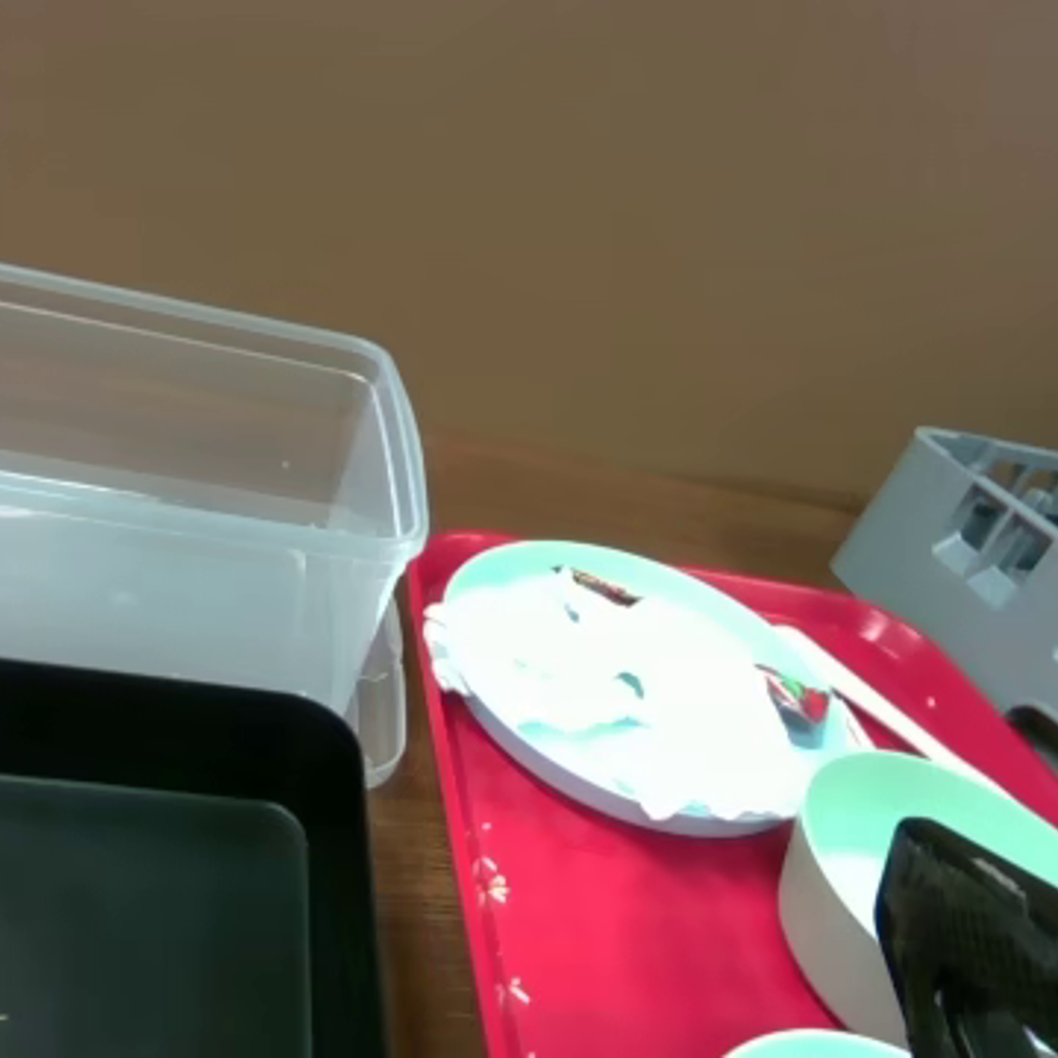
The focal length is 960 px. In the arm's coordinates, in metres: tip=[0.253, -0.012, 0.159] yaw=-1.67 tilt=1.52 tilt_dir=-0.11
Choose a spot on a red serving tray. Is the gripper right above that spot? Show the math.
Red serving tray: at (630, 950)
Going straight down, the gripper lands: below the image
Error right in the image: about 0.114 m
Error up in the image: about 0.138 m
Image right, in the arm's axes = (cos(yaw), sin(yaw)) = (cos(-1.67), sin(-1.67)) = (-0.099, -0.995)
Image up, in the arm's axes = (-sin(yaw), cos(yaw)) = (0.995, -0.099)
Move = error right * image right + error up * image up = 0.114 * (-0.099, -0.995) + 0.138 * (0.995, -0.099) = (0.126, -0.127) m
Goal = tip + move = (0.253, -0.012) + (0.126, -0.127) = (0.379, -0.139) m
Length of the move = sqrt(0.126^2 + (-0.127)^2) = 0.179 m
Lined up (within 0.02 m)? 0.179 >= 0.02, so no
